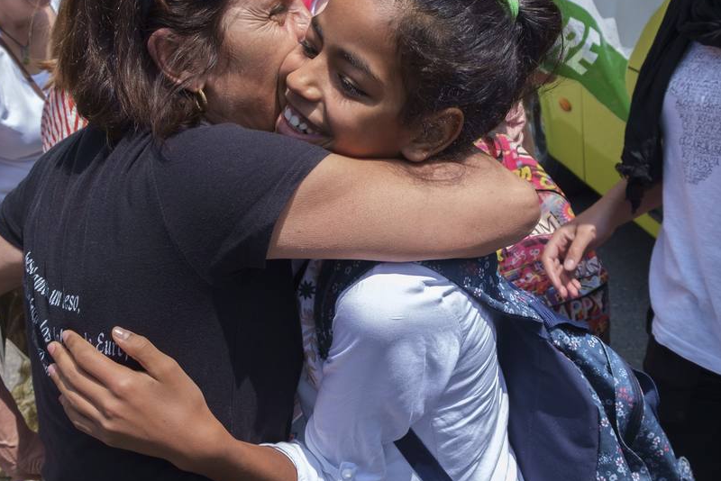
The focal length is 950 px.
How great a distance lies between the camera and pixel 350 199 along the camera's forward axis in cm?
113

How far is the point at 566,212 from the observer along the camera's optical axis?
2.08 metres

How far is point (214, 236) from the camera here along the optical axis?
1.09 m

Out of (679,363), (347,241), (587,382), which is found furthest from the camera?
(679,363)

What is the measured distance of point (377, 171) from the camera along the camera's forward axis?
118 cm

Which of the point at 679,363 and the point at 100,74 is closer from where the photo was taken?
the point at 100,74

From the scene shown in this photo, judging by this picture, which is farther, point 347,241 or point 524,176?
point 524,176

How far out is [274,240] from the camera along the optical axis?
110cm

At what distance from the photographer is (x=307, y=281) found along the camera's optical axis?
48.8 inches

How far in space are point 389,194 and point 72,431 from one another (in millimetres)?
526

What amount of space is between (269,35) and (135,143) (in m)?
0.23

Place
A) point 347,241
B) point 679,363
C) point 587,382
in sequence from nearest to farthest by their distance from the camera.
point 347,241 < point 587,382 < point 679,363

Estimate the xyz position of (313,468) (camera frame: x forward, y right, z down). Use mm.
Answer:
(1218, -59, 287)

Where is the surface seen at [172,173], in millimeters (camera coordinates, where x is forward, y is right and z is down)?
(1114, -218, -78)

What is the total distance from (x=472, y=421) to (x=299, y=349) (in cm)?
25

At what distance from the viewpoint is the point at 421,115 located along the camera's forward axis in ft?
4.10

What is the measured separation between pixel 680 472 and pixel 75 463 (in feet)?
2.95

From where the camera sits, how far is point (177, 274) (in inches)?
44.4

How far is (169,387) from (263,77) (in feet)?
1.39

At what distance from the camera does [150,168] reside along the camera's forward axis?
1.14 m

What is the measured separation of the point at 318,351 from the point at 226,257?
217mm

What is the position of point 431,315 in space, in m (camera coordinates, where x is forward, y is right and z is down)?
(1.14, 0.09, 0.09)

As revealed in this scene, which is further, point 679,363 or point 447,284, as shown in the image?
point 679,363
